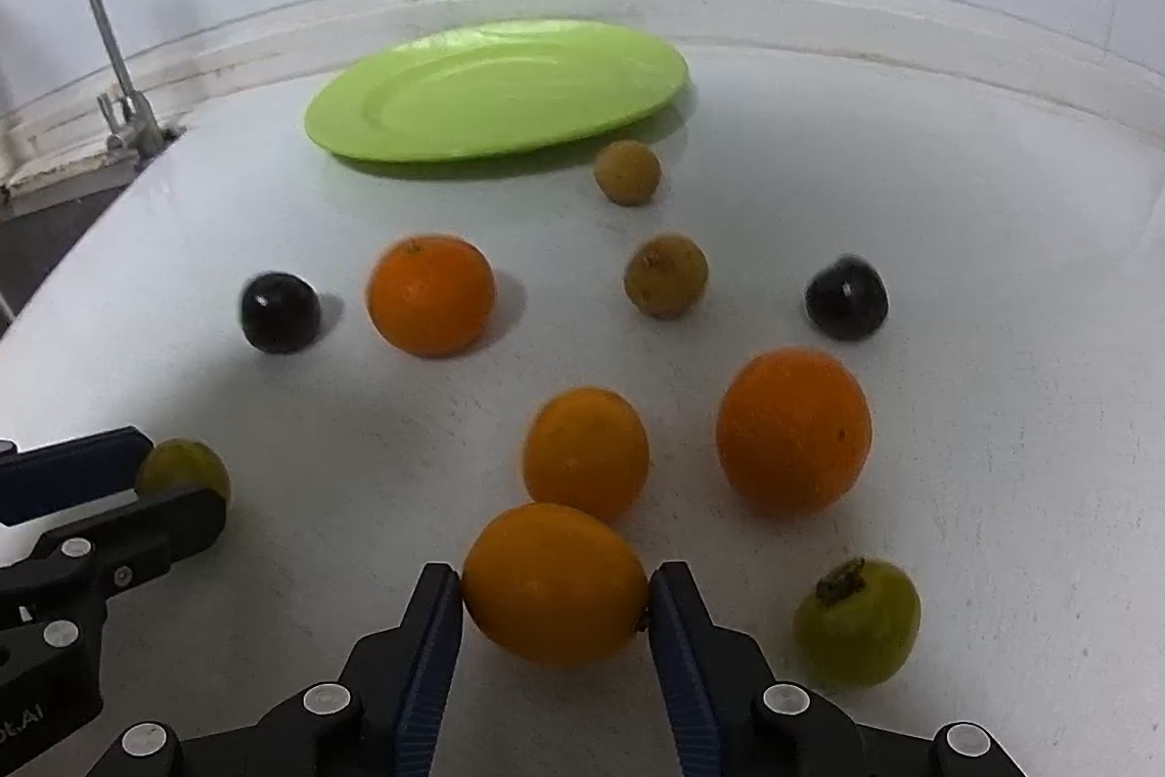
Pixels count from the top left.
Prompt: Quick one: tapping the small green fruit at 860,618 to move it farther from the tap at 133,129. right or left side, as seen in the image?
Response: Left

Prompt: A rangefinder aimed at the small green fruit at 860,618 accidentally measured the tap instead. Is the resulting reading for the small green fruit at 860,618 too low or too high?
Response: Too high

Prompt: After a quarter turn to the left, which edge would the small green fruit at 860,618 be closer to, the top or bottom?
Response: Top

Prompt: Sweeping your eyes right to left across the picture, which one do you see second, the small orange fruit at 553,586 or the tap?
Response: The tap

